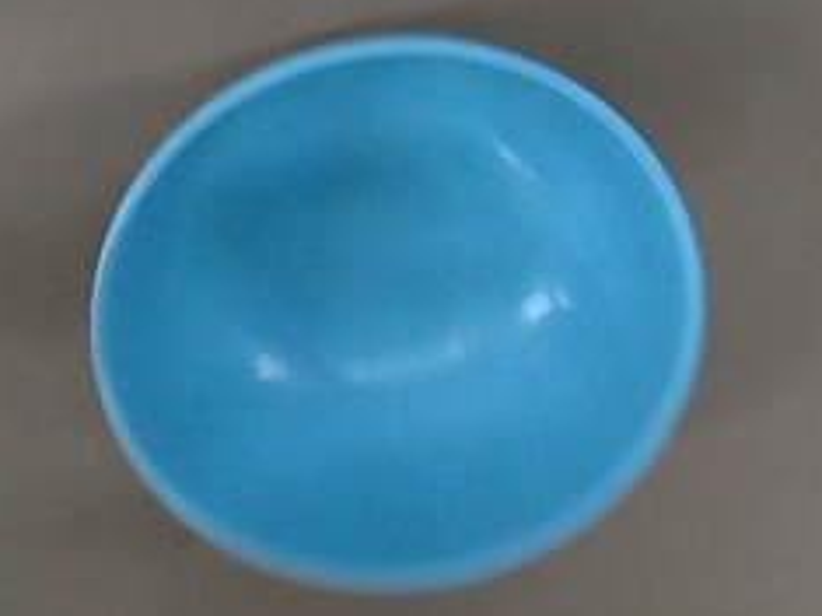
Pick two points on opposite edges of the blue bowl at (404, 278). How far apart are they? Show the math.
True span ≈ 13.3 cm
Opposite edges: (96, 313), (701, 313)
Span in the image = 701 - 96 = 605 px
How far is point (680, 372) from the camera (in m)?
0.302
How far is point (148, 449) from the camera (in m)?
0.309
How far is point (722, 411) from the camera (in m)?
0.369
